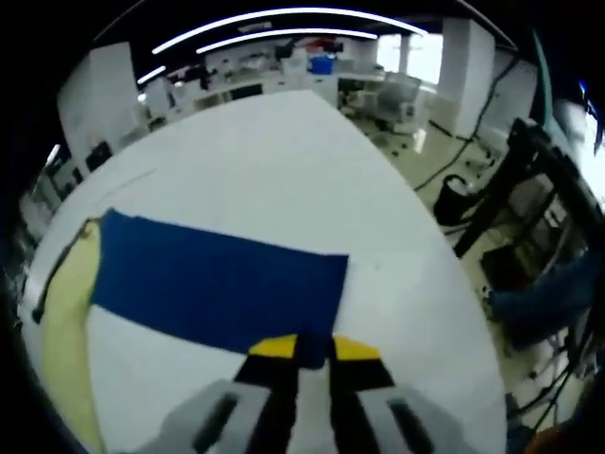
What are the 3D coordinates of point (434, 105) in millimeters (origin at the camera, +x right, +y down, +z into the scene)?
(2056, -2332, 2184)

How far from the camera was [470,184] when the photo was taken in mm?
998

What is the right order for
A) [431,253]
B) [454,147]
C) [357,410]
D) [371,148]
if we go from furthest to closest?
1. [454,147]
2. [371,148]
3. [431,253]
4. [357,410]

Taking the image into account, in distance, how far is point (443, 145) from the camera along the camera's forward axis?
2025mm

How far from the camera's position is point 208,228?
7.48 inches

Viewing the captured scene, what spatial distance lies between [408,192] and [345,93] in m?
2.969

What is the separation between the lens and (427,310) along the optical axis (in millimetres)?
127

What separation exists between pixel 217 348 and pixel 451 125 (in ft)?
12.597

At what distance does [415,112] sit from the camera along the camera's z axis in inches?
59.70

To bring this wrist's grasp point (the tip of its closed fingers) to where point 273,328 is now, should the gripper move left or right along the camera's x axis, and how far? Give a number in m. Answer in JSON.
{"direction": "left", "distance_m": 0.037}

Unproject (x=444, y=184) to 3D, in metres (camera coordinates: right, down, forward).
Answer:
(0.892, -0.405, 1.053)

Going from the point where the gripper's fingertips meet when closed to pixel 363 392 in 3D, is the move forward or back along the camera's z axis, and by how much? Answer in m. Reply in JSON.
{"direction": "back", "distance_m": 0.069}

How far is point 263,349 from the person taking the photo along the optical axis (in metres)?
0.089

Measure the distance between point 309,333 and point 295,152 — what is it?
25.3cm

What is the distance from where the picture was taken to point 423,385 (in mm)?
94

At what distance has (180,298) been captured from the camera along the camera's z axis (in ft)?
0.464

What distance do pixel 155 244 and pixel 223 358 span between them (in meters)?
0.161

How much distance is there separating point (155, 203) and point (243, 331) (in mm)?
253

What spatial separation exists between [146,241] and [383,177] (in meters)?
0.310

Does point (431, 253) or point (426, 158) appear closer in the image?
point (431, 253)

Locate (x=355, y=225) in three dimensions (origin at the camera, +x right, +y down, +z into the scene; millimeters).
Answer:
(43, -19, 181)

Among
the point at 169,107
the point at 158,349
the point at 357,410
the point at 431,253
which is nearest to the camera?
the point at 357,410

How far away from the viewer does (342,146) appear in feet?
0.944

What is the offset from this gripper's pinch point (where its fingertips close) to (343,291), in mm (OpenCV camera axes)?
(13, -21, 15)

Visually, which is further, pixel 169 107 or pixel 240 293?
pixel 169 107

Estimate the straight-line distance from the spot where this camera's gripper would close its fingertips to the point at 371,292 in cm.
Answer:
4.2

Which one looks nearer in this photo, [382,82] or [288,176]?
[288,176]
